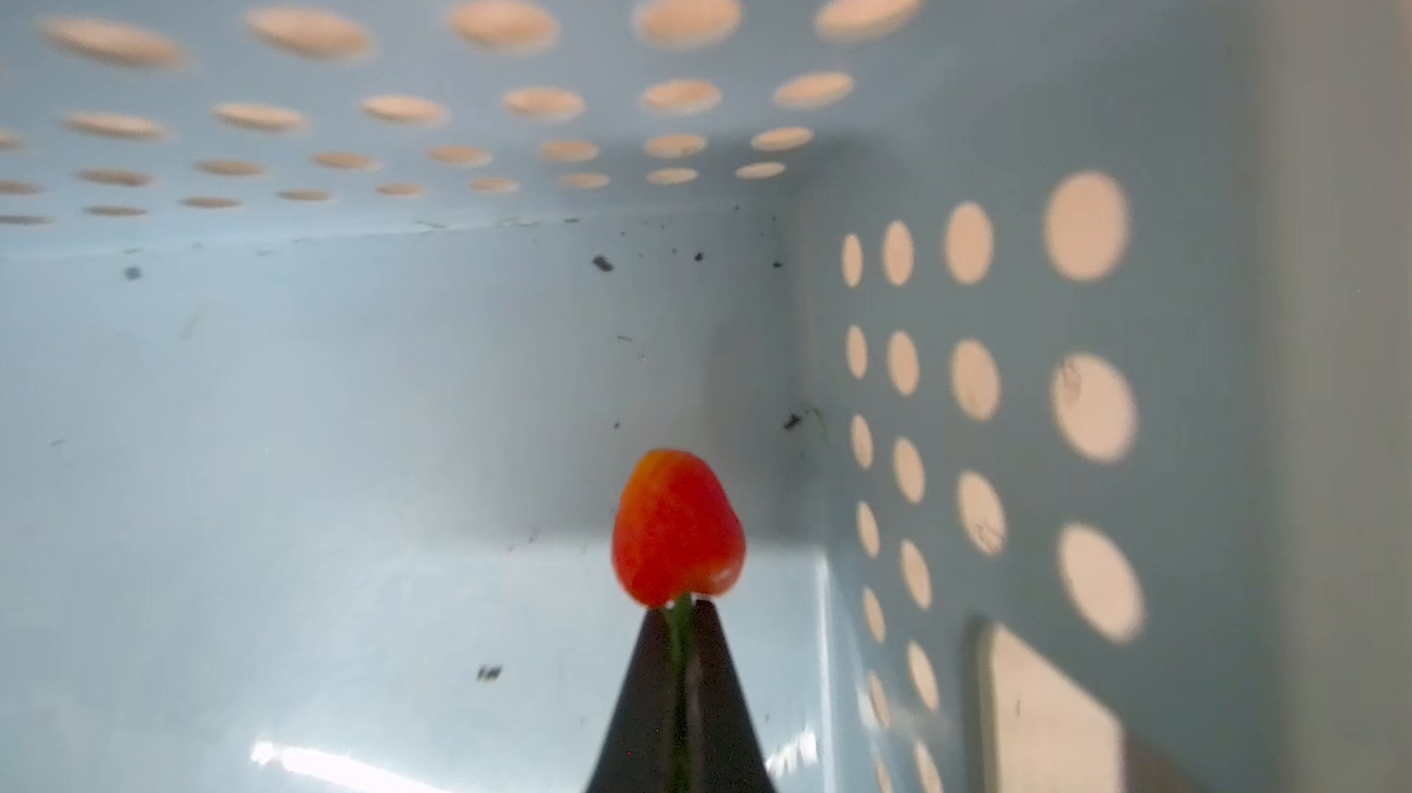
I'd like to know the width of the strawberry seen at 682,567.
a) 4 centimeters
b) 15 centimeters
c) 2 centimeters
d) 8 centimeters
c
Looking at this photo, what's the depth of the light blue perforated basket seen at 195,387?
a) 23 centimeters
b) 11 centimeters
b
